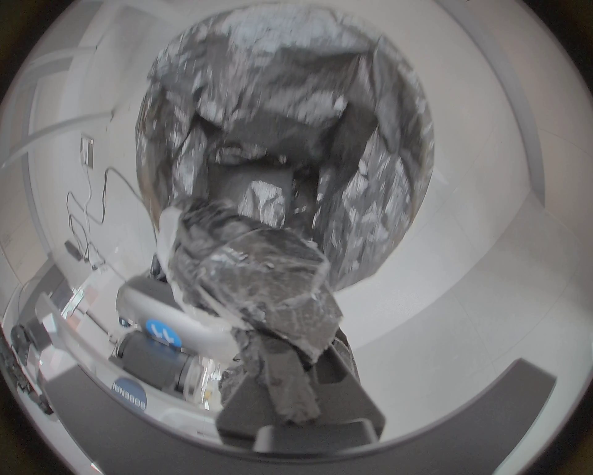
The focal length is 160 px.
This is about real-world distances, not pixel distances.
Prompt: What's the straight distance from pixel (422, 245) over to pixel (372, 324)?
Response: Around 18.9 in, point to point.

Prompt: For this image, is the camera closer to pixel (376, 342) or not, when compared with pixel (418, 232)? Return a boolean.
Response: false

Prompt: Am I right that pixel (410, 305) is closer to the camera than pixel (425, 248), or not? Return a boolean.
Response: false

Prompt: the depth at pixel (422, 245)?
Response: 16.5 in or so.

Prompt: Say the depth of pixel (372, 324).
Response: It's about 26.7 in away.

Prompt: How far from pixel (376, 342) is pixel (410, 305)?
Response: My estimate is 14.8 in.

Prompt: How far away does pixel (384, 271) sit from the point where this was shot?
Response: The depth is 18.8 in.

